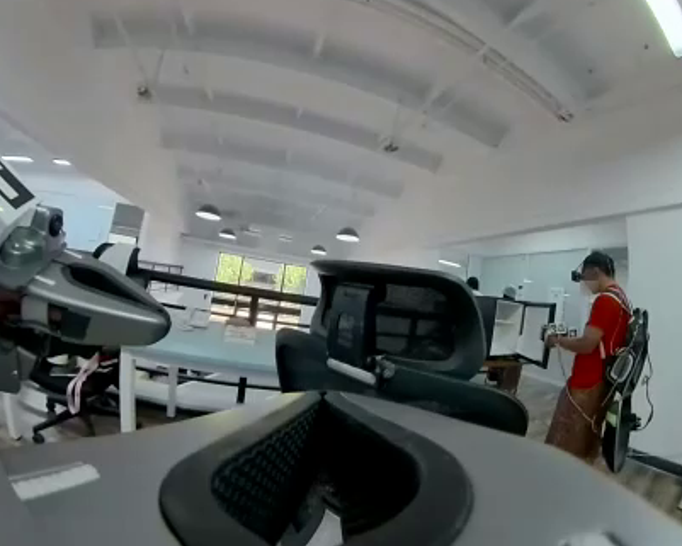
How far into the scene is pixel x=104, y=426, counting from the camera?
approximately 1.08 m
Estimate the distance that separates pixel x=276, y=77 and pixel x=475, y=126.
approximately 2.79 m
I'd like the distance from the camera to pixel x=276, y=77.
approximately 2.80 m
